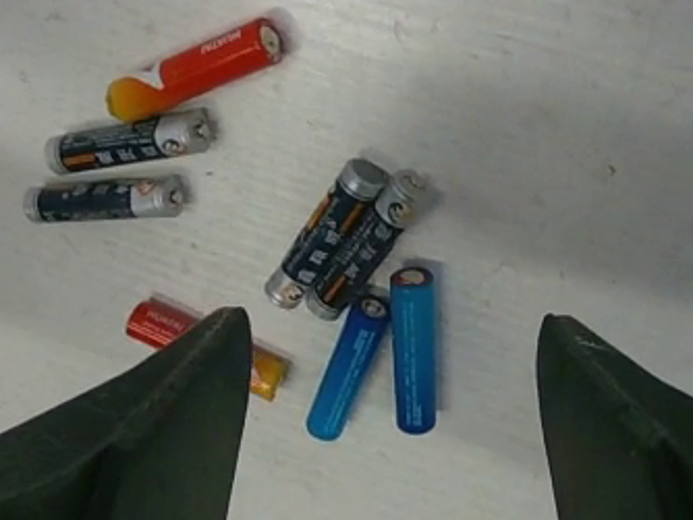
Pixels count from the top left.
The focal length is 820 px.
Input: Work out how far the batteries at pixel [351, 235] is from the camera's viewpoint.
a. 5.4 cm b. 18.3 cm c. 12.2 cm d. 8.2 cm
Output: b
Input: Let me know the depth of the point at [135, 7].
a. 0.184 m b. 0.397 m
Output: a
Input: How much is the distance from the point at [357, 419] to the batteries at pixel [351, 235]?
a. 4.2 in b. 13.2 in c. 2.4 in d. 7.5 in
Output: c
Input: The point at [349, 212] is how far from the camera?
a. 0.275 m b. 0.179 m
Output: b
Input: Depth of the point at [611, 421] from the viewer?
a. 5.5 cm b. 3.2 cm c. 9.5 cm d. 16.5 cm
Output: c
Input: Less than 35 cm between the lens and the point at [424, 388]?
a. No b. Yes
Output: b
